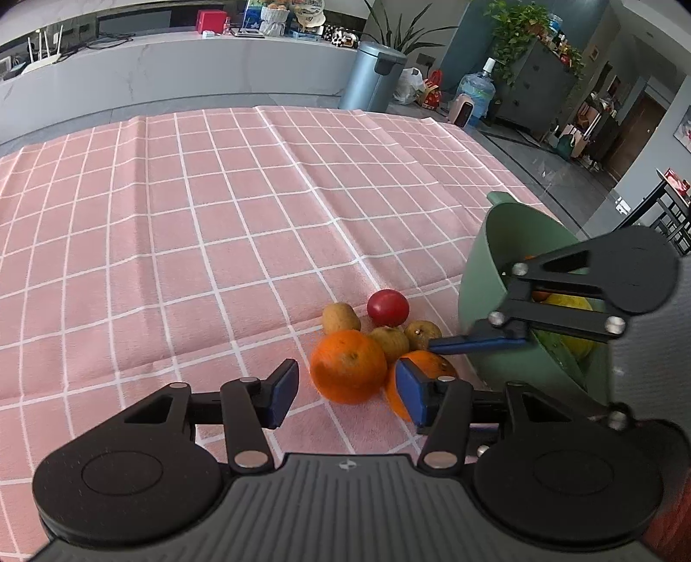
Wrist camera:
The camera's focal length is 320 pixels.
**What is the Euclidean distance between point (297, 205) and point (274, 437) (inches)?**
7.7

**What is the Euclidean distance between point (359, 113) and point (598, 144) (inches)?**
201.0

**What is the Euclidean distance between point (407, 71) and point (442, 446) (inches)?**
85.4

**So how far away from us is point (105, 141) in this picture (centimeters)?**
26.4

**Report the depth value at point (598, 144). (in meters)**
3.363

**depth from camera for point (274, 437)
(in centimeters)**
16.0

